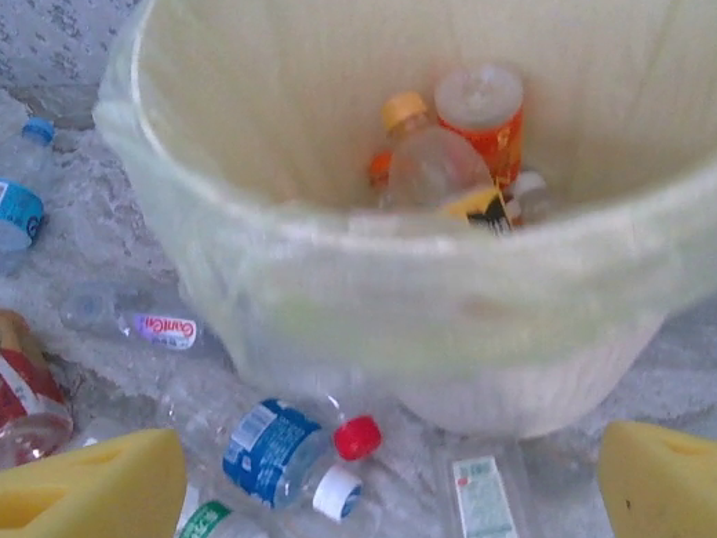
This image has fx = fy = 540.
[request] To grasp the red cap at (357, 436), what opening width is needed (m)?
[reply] 0.032 m, roughly.
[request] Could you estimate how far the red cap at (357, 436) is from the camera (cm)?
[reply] Approximately 36.7 cm.
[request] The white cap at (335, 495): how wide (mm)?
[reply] Maybe 26 mm.
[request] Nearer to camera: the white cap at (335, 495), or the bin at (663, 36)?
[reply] Should be the bin.
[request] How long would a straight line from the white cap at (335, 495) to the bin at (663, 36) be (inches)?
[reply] It's about 13.2 in.
